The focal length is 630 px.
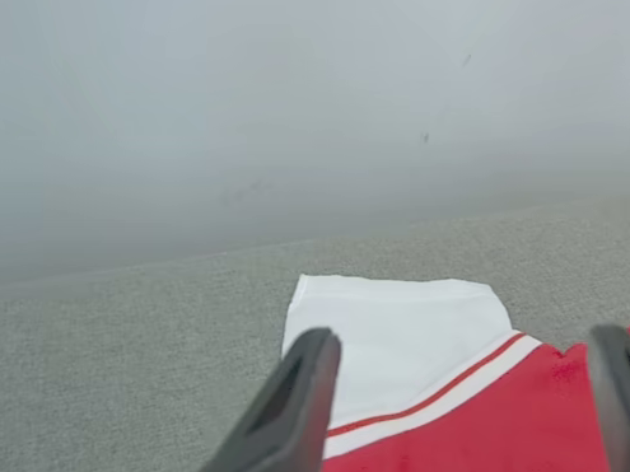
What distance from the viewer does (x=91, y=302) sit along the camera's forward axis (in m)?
0.362

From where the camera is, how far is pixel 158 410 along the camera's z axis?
30.9 centimetres

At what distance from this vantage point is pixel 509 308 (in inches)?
14.65

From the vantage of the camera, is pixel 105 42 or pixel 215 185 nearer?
pixel 105 42

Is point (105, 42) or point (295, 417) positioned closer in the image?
point (295, 417)

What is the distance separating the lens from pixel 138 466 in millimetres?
288

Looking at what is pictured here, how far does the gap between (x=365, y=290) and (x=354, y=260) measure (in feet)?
0.110

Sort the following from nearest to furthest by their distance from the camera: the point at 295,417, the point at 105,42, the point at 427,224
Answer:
the point at 295,417 → the point at 427,224 → the point at 105,42

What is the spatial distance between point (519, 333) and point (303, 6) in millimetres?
329

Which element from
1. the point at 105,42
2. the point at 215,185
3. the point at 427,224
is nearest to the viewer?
the point at 427,224

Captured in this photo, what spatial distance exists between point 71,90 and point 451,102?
33.9 centimetres

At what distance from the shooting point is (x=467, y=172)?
72.6 cm

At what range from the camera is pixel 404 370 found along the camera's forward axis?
32.7 centimetres

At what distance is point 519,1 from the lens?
22.64 inches

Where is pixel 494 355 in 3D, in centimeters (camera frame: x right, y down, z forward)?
(9.6, 6.5, 33.3)

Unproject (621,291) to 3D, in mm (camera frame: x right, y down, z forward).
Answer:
(201, 37, 392)

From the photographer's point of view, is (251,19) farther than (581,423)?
Yes

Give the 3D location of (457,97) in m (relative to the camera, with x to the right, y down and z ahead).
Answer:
(0.144, -0.142, 0.639)

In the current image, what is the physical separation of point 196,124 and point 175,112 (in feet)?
0.072

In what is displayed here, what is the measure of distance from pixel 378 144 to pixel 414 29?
0.128 metres

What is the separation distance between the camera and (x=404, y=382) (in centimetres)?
32.1

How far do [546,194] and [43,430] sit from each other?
25.86 inches

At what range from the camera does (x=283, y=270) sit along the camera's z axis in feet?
1.285
